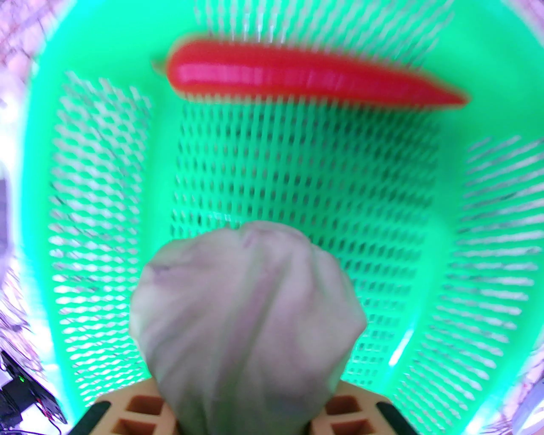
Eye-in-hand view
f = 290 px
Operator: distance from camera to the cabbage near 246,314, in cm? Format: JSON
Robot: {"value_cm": 6.4}
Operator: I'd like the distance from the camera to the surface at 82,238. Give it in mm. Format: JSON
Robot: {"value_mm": 144}
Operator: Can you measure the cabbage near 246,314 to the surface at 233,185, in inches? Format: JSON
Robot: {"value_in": 5.0}
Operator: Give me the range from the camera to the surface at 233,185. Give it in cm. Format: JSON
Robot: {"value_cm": 18.2}
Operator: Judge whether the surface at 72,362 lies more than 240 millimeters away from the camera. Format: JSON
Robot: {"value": false}
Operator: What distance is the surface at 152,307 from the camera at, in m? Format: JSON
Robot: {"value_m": 0.069}
